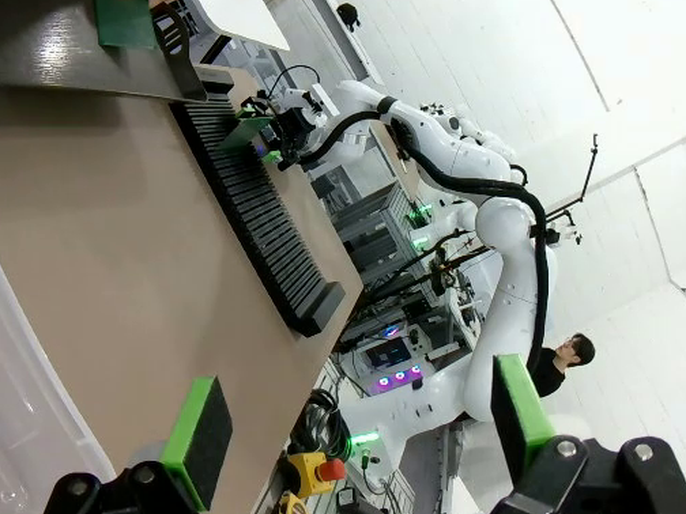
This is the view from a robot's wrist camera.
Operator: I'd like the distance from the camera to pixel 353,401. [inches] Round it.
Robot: 42
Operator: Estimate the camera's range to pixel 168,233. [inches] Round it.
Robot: 24
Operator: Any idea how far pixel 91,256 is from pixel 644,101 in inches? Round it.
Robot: 178
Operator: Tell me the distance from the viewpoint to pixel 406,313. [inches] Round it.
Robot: 112
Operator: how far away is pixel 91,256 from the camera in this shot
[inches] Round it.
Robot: 18
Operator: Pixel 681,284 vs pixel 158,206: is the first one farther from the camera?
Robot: yes
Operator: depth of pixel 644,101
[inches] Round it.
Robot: 143
